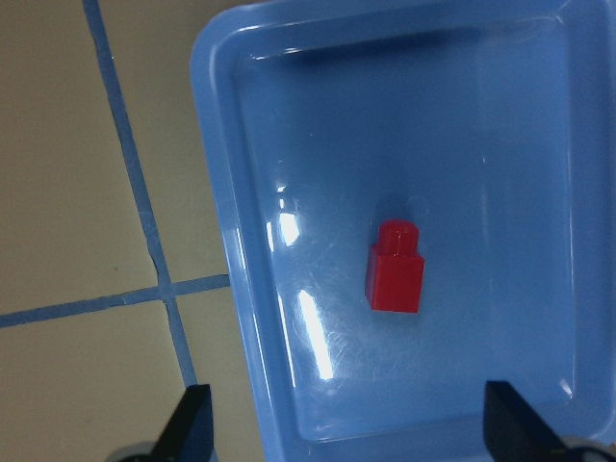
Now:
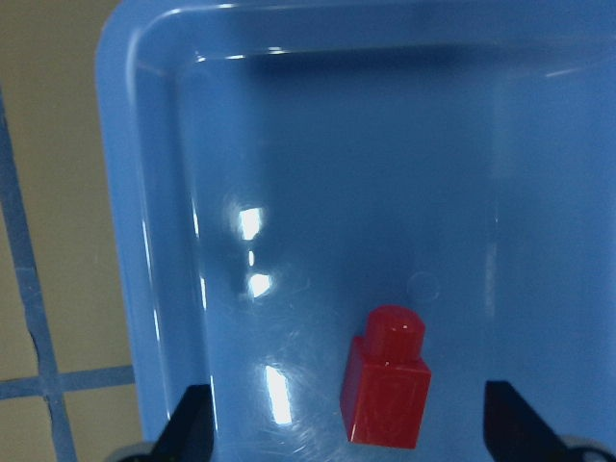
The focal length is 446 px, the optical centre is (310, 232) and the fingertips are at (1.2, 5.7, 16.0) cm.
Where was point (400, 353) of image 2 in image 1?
[402, 248]
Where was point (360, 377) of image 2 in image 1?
[376, 266]
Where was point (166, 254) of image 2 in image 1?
[242, 197]
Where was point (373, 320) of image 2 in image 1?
[383, 229]
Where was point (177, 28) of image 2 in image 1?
[239, 41]
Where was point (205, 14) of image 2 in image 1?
[258, 30]
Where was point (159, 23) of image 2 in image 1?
[228, 39]
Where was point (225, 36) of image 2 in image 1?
[270, 42]
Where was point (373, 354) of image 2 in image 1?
[384, 251]
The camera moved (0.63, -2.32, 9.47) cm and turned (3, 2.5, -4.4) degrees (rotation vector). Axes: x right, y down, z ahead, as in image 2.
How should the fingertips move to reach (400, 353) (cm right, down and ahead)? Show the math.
Same point in image 1: (402, 248)
Lens distortion: small
Without the rotation = (402, 248) rotated by (-3, -2.5, 4.4) degrees = (380, 277)
Parallax in y = 277 - 353 = -76 px
Pixels from centre = 277 - 232 = 45 px
Depth = (focal length * move down - pixels from centre * move ahead) / parallax = (446 * (-2.32) - 45 * 9.47) / (-76) = (-1034.72 - 426.15) / (-76) = -1460.87 / (-76) = 19.2 cm
Right of the camera = (x - centre x) * depth / focal length = (400 - 310) * 19.2 / 446 = 3.9 cm
Down from the camera = (y - centre y) * depth / focal length = (353 - 232) * 19.2 / 446 = 5.2 cm
Offset = (right, down, depth) - fingertips = (3.9, 5.2, 19.2) - (1.2, 5.7, 16.0) = (2.7, -0.5, 3.2) cm
Between the fingers? no
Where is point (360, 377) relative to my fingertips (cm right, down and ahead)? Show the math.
Same point in image 1: (376, 266)
Lens distortion: small
Without the rotation = (376, 266) rotated by (-3, -2.5, 4.4) degrees = (353, 294)
Parallax in y = 294 - 377 = -83 px
Pixels from centre = 294 - 232 = 62 px
Depth = (focal length * move down - pixels from centre * move ahead) / parallax = (446 * (-2.32) - 62 * 9.47) / (-83) = (-1034.72 - 587.14) / (-83) = -1621.86 / (-83) = 19.5 cm
Right of the camera = (x - centre x) * depth / focal length = (360 - 310) * 19.5 / 446 = 2.2 cm
Down from the camera = (y - centre y) * depth / focal length = (377 - 232) * 19.5 / 446 = 6.3 cm
Offset = (right, down, depth) - fingertips = (2.2, 6.3, 19.5) - (1.2, 5.7, 16.0) = (1.0, 0.6, 3.5) cm
Between the fingers? no
